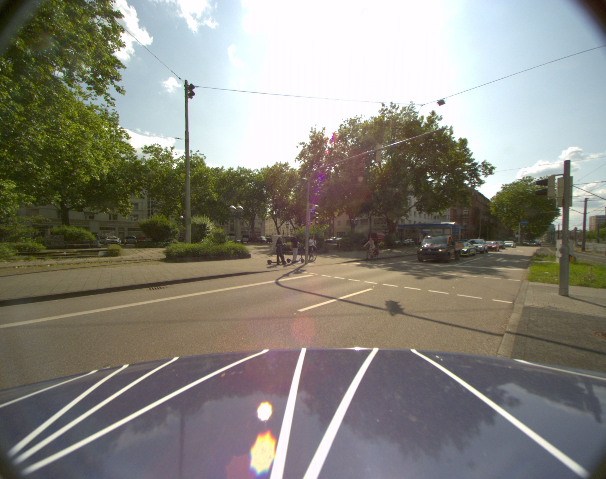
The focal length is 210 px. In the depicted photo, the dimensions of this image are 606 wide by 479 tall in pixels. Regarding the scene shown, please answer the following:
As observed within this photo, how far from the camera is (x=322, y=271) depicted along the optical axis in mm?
10936

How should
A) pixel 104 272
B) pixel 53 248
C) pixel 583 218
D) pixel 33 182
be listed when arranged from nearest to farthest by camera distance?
1. pixel 104 272
2. pixel 33 182
3. pixel 53 248
4. pixel 583 218

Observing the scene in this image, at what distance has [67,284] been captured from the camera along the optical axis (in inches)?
285

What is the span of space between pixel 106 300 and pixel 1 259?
37.0 feet

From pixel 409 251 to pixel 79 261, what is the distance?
2986cm

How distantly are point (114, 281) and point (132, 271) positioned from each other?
6.38 feet

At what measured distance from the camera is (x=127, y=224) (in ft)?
167

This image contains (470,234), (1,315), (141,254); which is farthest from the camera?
(470,234)

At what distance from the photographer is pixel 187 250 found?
12492mm

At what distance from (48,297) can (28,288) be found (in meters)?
1.60

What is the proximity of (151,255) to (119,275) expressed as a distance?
8.39 m

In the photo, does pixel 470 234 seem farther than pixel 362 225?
Yes

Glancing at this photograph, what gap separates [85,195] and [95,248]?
63.7ft

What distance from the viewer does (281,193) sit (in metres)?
50.5

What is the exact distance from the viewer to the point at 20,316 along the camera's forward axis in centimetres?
484

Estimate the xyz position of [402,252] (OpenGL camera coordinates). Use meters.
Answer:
(11.29, -1.22, -24.44)

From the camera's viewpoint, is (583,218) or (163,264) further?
(583,218)

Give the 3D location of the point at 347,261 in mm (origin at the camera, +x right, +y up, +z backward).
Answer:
(3006, -1394, -14809)

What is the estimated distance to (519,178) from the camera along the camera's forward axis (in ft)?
223

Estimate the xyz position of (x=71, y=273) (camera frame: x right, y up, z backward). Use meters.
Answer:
(-9.80, -1.31, -8.97)

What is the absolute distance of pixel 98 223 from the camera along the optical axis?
47610 mm

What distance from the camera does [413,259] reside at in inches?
721
